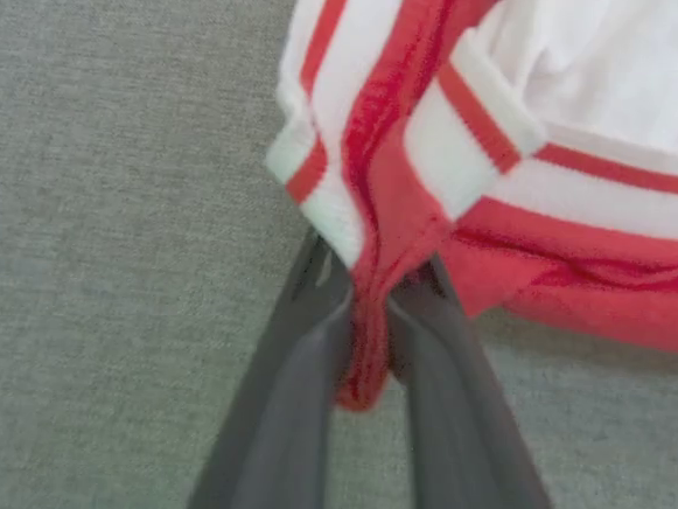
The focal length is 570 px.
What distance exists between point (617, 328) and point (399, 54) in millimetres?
75

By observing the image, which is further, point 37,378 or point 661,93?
point 37,378

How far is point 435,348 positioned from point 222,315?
0.073m

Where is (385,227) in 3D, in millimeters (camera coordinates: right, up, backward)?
(7, 5, -91)

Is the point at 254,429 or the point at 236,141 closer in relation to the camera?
the point at 254,429

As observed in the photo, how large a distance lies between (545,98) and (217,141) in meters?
0.087

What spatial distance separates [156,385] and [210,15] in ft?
0.359

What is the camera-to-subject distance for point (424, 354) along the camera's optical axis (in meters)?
0.077

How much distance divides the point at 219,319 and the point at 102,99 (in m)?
0.072

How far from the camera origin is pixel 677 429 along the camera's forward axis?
0.136 m

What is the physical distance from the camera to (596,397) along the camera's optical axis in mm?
137

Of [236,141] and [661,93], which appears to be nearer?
[661,93]

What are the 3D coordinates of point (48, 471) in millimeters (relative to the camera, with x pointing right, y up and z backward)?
(-60, -44, -124)

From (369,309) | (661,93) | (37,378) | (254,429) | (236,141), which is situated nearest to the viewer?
(254,429)

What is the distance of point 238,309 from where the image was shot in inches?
5.42

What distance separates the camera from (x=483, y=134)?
3.27 inches

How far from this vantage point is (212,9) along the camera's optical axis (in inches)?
6.68

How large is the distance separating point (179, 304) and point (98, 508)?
0.044 meters

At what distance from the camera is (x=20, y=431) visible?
0.126 m

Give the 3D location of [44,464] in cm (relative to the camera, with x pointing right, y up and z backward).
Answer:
(-6.1, -4.3, -12.5)

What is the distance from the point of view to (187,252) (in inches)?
5.57

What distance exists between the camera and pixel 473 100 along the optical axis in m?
0.085

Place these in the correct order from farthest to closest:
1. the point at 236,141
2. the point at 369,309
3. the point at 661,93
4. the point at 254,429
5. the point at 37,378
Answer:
the point at 236,141 > the point at 37,378 > the point at 661,93 > the point at 369,309 > the point at 254,429
